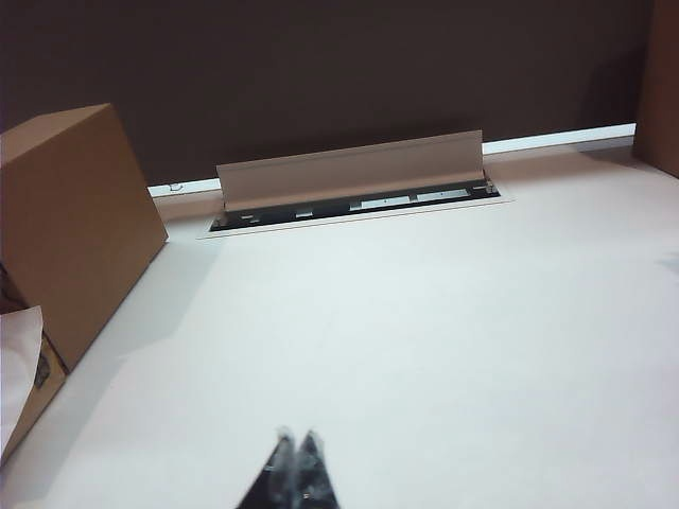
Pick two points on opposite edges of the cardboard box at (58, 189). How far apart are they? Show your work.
Real span ≈ 22.0 cm
Opposite edges: (29, 120), (112, 313)
Apparent span = sqrt((112 - 29)^2 + (313 - 120)^2) = 210 px
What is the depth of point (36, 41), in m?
0.624
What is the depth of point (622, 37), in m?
0.620
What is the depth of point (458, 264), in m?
0.483
